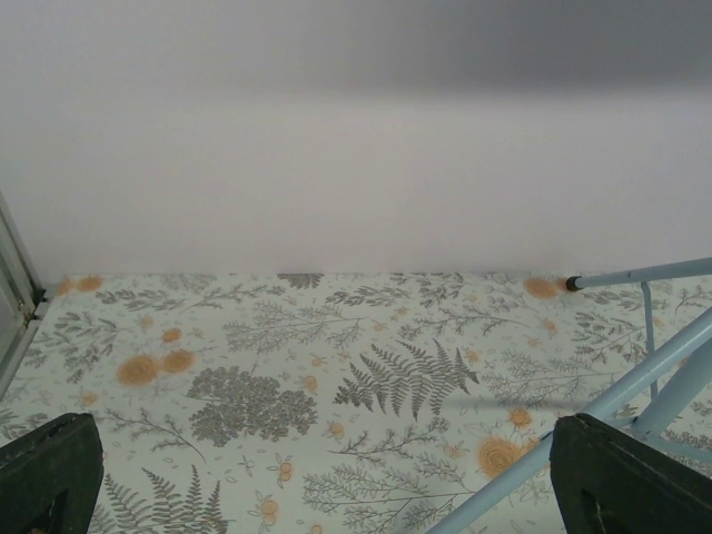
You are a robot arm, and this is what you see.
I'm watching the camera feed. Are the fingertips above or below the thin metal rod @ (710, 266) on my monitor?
below

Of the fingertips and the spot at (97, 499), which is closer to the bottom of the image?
the spot at (97, 499)

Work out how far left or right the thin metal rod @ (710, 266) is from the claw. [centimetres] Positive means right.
29.7

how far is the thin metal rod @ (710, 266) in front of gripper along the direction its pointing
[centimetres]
26.4

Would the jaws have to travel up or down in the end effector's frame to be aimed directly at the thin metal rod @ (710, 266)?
down

